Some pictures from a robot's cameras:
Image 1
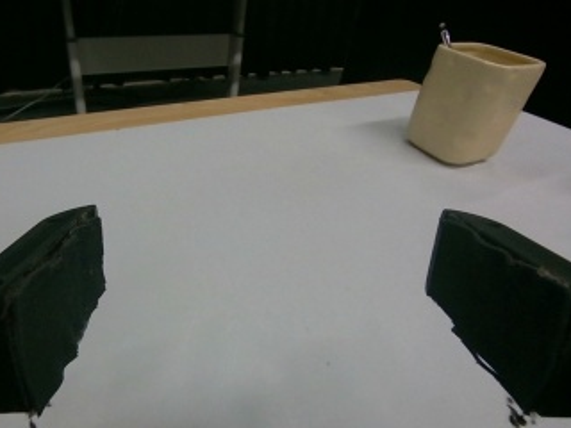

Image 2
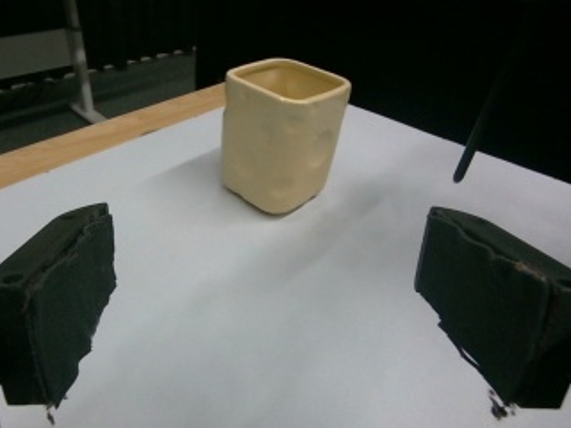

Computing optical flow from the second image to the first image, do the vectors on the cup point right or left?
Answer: right
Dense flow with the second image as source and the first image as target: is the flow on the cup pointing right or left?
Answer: right
